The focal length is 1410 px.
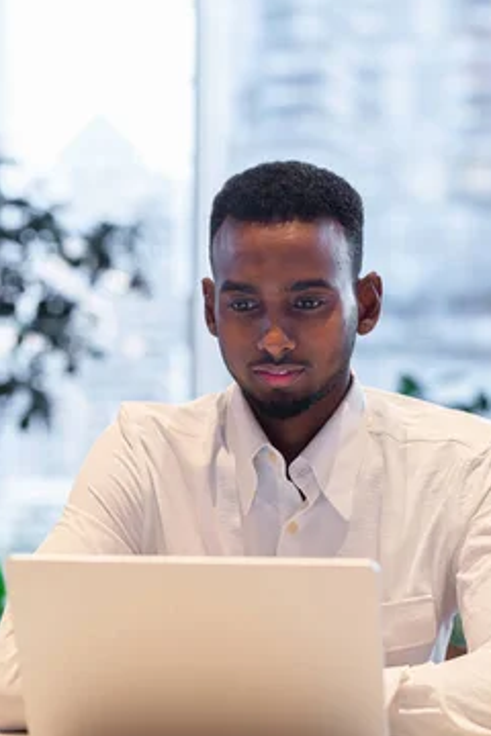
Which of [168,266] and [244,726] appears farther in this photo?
[168,266]

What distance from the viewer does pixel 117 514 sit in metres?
1.80

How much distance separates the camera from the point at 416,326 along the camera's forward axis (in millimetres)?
4308

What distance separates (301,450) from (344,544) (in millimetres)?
133

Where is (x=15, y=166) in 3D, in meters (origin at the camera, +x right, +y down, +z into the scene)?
(-0.70, -0.62, 4.31)

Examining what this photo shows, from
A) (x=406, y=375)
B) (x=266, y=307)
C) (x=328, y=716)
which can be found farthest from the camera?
(x=406, y=375)

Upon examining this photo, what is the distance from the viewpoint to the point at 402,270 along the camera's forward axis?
14.1 feet

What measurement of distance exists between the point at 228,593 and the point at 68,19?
12.5 ft

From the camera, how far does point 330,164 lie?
4392 millimetres

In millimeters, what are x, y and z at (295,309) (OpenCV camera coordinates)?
(59, -69, 1655)

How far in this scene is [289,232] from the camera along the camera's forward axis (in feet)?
5.48

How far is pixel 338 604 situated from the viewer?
110cm

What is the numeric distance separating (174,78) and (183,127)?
0.16 metres

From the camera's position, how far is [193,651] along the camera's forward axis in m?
1.14

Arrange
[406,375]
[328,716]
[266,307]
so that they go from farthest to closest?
[406,375], [266,307], [328,716]

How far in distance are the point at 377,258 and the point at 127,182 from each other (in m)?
0.87

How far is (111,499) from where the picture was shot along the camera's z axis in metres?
1.79

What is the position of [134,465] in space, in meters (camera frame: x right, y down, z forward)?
(-0.14, 0.13, 1.83)

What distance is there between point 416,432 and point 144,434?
0.36m

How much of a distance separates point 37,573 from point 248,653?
184mm

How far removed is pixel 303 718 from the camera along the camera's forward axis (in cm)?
115

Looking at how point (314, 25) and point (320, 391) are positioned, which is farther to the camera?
point (314, 25)

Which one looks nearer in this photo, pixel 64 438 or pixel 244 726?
pixel 244 726
